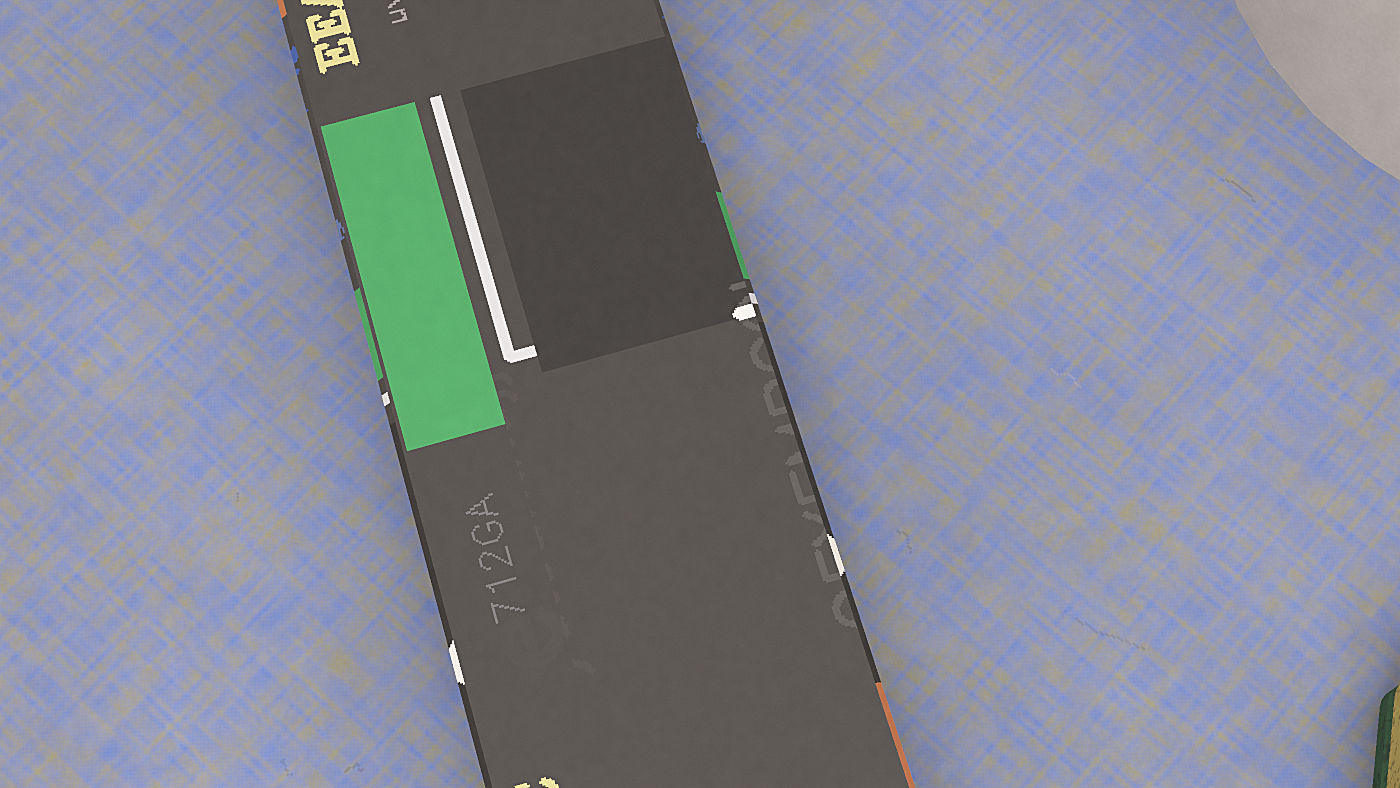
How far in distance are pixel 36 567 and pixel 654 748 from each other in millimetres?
99

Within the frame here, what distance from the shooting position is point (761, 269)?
331 mm

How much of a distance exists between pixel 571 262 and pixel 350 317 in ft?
0.167

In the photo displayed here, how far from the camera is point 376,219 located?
292 millimetres

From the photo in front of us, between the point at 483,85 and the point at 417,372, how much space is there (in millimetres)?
40

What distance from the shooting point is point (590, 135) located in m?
0.296

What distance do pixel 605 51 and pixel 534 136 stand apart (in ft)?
0.049

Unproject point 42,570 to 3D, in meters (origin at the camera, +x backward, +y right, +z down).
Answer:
(-0.316, -0.090, 0.024)

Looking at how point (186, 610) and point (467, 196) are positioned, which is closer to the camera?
point (467, 196)

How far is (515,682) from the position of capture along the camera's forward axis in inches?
10.74

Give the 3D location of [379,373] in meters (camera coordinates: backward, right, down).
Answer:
(-0.286, -0.040, -0.003)

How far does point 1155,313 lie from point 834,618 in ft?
0.269

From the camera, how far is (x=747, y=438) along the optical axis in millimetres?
283

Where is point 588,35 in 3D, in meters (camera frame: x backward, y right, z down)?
(-0.301, -0.014, -0.047)

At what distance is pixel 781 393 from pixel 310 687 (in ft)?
0.257

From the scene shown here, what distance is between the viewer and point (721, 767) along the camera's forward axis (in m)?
0.269

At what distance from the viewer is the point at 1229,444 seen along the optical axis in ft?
1.058

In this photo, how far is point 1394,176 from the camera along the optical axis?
0.336 m

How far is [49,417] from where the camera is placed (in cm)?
32.3

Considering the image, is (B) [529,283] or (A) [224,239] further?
(A) [224,239]

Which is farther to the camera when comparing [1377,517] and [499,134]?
[1377,517]
